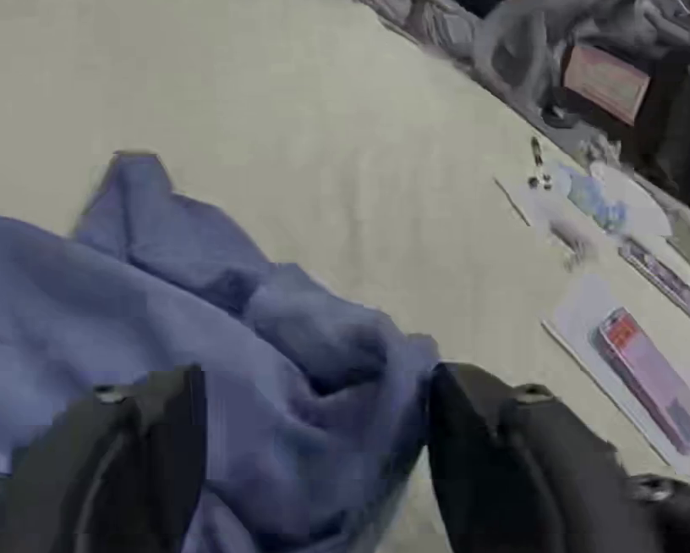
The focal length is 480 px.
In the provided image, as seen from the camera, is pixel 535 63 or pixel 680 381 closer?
pixel 680 381

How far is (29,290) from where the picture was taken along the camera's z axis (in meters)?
0.237

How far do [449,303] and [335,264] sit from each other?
0.101 metres

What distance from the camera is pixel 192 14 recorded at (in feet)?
1.970

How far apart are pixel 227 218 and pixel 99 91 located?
204 mm

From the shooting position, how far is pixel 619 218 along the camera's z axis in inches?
26.74

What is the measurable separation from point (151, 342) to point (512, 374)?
0.896ft

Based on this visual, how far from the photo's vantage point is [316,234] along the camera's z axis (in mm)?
389

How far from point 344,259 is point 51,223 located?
22.0 centimetres

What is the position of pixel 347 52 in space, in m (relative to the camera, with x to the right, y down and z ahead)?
(0.008, -0.356, 0.715)

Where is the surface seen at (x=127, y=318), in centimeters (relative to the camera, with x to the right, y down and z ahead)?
(-10.9, 2.6, 23.1)

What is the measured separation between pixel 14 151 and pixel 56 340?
0.182 meters

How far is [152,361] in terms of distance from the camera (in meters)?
0.211

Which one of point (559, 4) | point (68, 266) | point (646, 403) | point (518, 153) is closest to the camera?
point (68, 266)

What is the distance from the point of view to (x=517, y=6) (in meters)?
1.138

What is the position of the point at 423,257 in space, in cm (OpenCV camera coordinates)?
(6.9, -1.6, 42.5)

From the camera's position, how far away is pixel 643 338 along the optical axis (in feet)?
1.568

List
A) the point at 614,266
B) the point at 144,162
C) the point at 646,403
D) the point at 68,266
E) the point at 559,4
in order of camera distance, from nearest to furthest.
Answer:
the point at 68,266
the point at 144,162
the point at 646,403
the point at 614,266
the point at 559,4

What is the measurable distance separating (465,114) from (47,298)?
0.654m

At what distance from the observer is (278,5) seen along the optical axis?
2.521ft

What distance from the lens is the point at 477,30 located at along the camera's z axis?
3.990 feet

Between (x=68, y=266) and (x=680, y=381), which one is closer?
(x=68, y=266)
